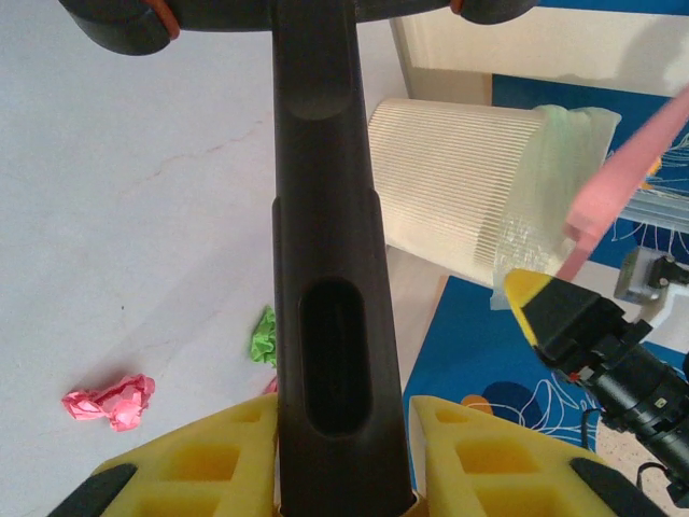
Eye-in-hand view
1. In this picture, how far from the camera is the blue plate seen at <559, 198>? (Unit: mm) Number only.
can't see any blue plate
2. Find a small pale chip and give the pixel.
small pale chip not found
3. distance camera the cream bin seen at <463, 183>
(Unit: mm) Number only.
518
